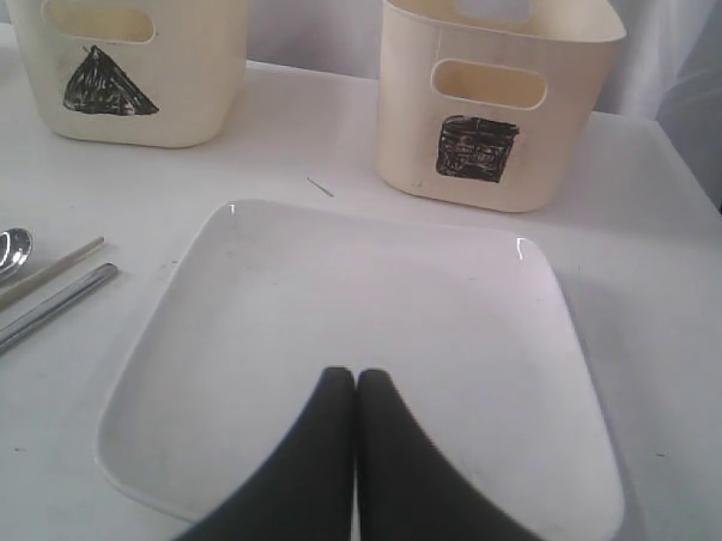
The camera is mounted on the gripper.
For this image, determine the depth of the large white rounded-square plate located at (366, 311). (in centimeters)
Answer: 39.1 cm
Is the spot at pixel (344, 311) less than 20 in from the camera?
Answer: yes
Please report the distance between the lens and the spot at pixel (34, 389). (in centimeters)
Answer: 32.1 cm
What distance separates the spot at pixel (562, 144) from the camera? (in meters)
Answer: 0.449 m
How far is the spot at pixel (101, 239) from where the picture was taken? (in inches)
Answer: 16.8 in
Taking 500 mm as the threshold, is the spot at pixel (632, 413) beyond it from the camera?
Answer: no
